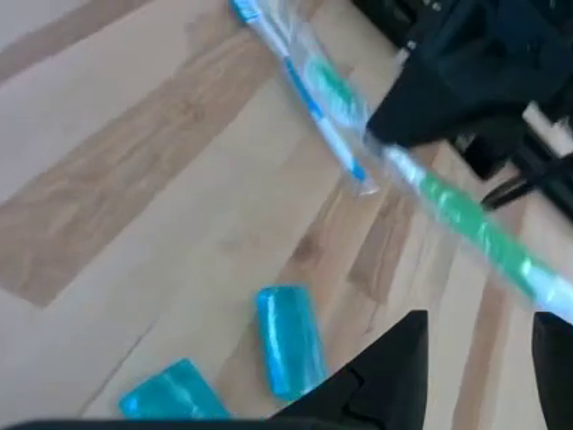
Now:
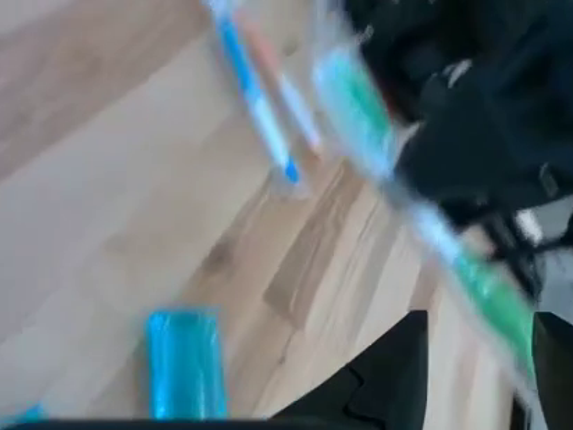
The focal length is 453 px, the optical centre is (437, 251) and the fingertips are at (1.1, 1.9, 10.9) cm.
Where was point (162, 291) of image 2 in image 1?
[263, 277]
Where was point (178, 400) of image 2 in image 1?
[286, 359]
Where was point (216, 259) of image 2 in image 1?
[304, 250]
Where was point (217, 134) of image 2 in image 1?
[296, 151]
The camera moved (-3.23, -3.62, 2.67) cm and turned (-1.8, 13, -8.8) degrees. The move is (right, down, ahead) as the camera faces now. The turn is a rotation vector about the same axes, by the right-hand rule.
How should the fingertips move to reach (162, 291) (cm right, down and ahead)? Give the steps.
In image 1: (263, 277)
Lens distortion: small
With the camera's turn undone = (263, 277) rotated by (1.8, -13, 8.8) degrees = (131, 226)
Shift in y = 226 - 291 = -65 px
Pixels from centre = 226 - 251 = -25 px
Depth = (focal length * move down - pixels from centre * move ahead) / shift = (453 * (-3.62) - (-25) * 2.67) / (-65) = (-1639.86 - (-66.75)) / (-65) = -1573.11 / (-65) = 24.2 cm
Right of the camera ≈ -14.9 cm
Down from the camera ≈ 2.2 cm
Offset = (right, down, depth) - fingertips = (-14.9, 2.2, 24.2) - (1.1, 1.9, 10.9) = (-16.0, 0.3, 13.3) cm
Between the fingers? no
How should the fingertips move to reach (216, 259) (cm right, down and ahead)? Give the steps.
In image 1: (304, 250)
Lens distortion: small
With the camera's turn undone = (304, 250) rotated by (1.8, -13, 8.8) degrees = (185, 204)
Shift in y = 204 - 259 = -55 px
Pixels from centre = 204 - 251 = -47 px
Depth = (focal length * move down - pixels from centre * move ahead) / shift = (453 * (-3.62) - (-47) * 2.67) / (-55) = (-1639.86 - (-125.49)) / (-55) = -1514.37 / (-55) = 27.5 cm
Right of the camera = (x - centre x) * depth / focal length = (216 - 437) * 27.5 / 453 = -13.4 cm
Down from the camera = (y - centre y) * depth / focal length = (259 - 251) * 27.5 / 453 = 0.5 cm
Offset = (right, down, depth) - fingertips = (-13.4, 0.5, 27.5) - (1.1, 1.9, 10.9) = (-14.5, -1.4, 16.6) cm
Between the fingers? no
